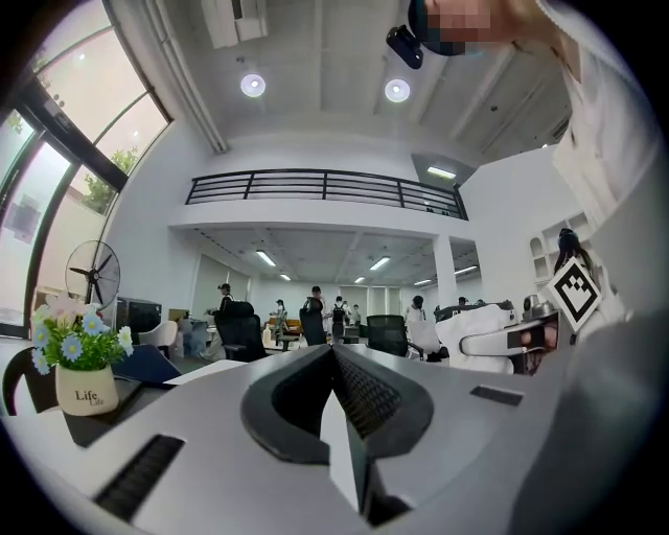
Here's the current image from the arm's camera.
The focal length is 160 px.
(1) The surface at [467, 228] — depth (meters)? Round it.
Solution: 2.53
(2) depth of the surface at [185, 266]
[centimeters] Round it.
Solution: 277
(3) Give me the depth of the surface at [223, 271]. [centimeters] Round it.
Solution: 430
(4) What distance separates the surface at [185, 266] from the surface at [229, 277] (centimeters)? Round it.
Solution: 192
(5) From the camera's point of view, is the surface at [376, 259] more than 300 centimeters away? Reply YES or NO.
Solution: YES
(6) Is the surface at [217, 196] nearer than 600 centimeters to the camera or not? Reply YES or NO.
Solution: YES
